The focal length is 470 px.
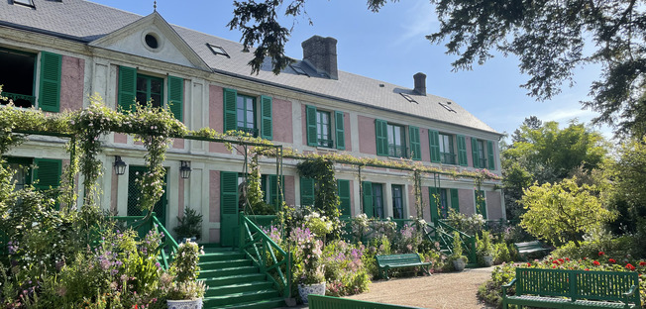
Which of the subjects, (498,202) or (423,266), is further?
(498,202)

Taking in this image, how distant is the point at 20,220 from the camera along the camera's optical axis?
6.71 metres

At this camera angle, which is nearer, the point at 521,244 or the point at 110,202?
the point at 110,202

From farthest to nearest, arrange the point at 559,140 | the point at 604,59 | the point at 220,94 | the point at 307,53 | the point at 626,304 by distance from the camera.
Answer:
the point at 559,140 → the point at 307,53 → the point at 220,94 → the point at 604,59 → the point at 626,304

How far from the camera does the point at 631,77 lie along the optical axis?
27.0 ft

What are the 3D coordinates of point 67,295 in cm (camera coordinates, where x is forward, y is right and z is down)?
(617, -337, 186)

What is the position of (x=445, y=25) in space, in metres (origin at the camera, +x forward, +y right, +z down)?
(7.79, 2.04, -2.16)

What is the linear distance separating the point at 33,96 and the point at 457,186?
1528cm

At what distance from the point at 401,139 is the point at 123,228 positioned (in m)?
11.8

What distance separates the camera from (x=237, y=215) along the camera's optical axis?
12.1m

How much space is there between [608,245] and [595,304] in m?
5.68

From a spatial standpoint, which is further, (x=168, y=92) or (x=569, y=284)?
(x=168, y=92)

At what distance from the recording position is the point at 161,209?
37.3 ft

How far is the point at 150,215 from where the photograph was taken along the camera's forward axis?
26.6 feet

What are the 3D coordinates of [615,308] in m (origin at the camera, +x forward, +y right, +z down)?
(5.54, 3.47, 1.83)

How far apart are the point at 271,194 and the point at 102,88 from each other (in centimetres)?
515

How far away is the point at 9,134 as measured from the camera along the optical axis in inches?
278

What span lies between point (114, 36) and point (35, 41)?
63.9 inches

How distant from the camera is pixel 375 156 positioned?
54.0ft

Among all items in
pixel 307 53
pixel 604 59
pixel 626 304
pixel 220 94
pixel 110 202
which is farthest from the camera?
pixel 307 53

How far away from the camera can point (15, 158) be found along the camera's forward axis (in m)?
9.69

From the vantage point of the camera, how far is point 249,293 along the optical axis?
25.8 ft

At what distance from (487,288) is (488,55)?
13.1ft
